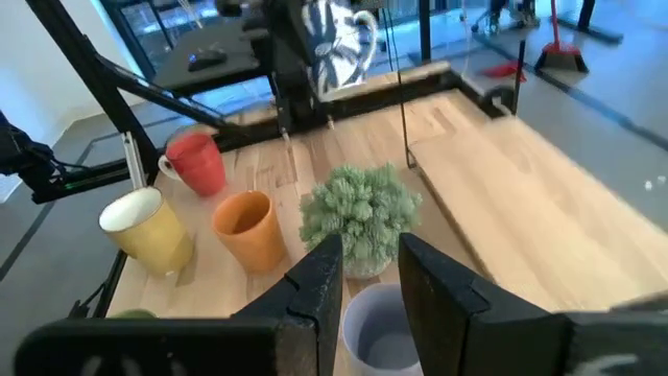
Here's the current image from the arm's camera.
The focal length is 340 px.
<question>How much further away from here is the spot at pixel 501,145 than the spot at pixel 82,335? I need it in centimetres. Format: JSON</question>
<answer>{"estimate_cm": 50.8}</answer>
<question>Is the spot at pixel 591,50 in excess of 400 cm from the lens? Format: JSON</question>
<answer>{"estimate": false}</answer>
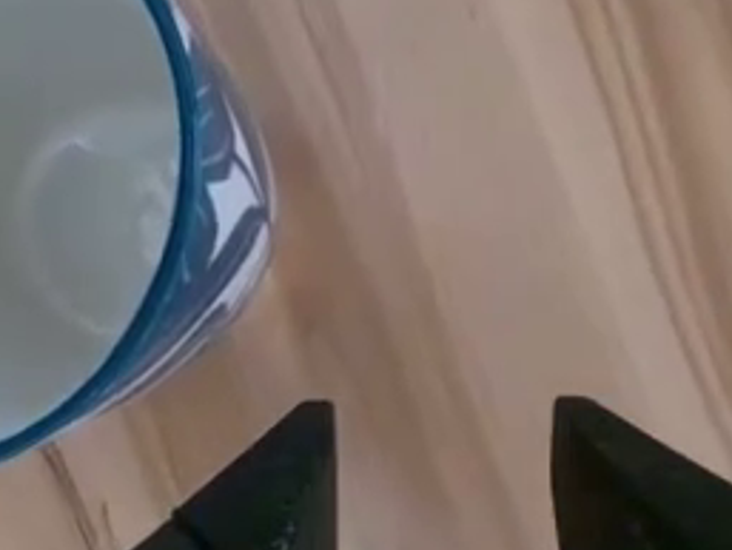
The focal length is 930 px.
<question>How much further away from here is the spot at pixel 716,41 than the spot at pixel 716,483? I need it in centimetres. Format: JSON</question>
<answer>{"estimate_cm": 13.2}</answer>
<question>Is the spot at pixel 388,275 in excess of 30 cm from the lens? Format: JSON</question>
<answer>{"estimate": false}</answer>
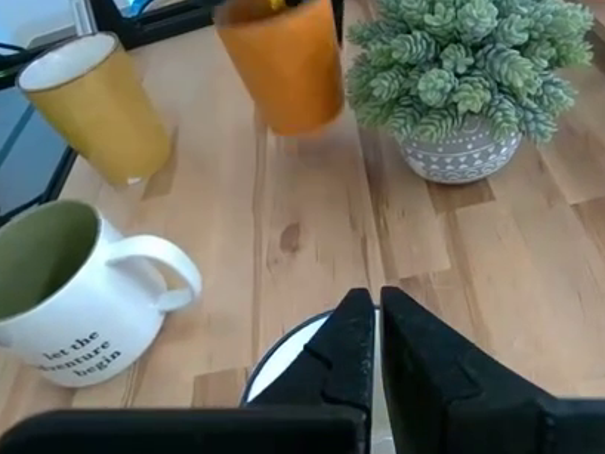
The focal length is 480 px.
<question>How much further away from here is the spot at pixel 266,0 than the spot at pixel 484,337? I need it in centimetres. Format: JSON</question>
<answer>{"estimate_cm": 5.3}</answer>
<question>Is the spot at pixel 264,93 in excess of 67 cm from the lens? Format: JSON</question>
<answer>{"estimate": false}</answer>
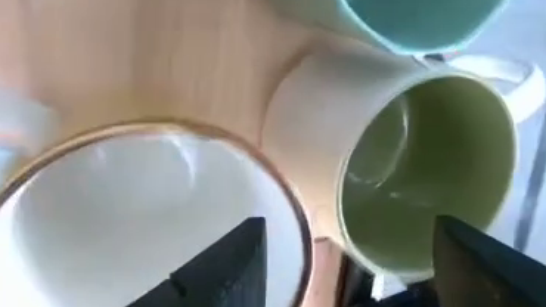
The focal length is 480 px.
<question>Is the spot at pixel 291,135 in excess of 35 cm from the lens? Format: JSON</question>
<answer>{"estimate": false}</answer>
